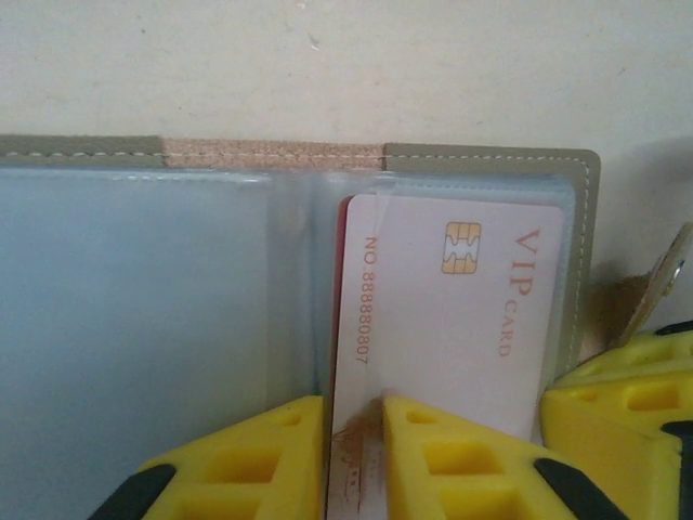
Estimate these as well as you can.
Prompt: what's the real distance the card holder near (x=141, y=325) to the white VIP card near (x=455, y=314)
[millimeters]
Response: About 65 mm apart.

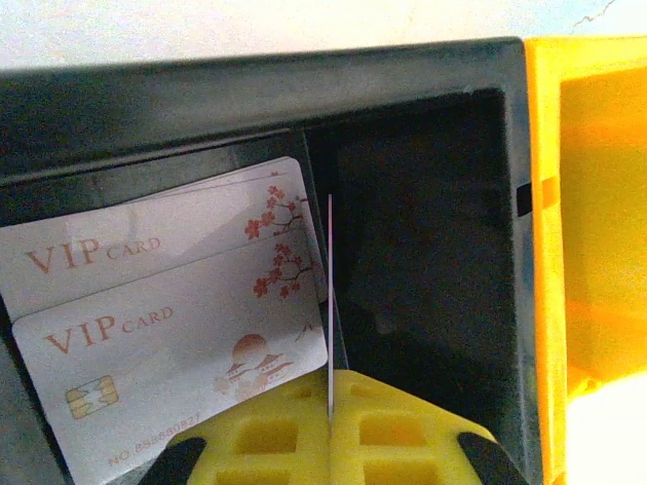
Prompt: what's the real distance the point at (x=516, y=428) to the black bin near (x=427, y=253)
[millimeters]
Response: About 51 mm apart.

